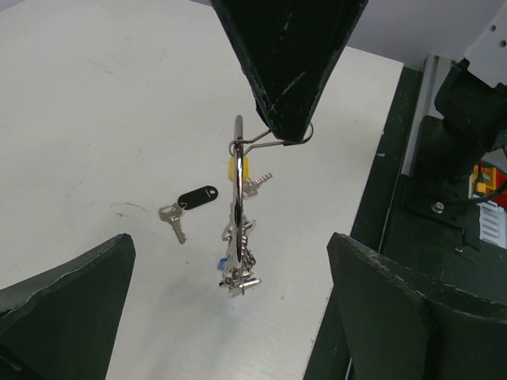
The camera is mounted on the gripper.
Figure out the distance from the fingertips to the silver key at column 170, row 211. No need to be exact. 25 centimetres
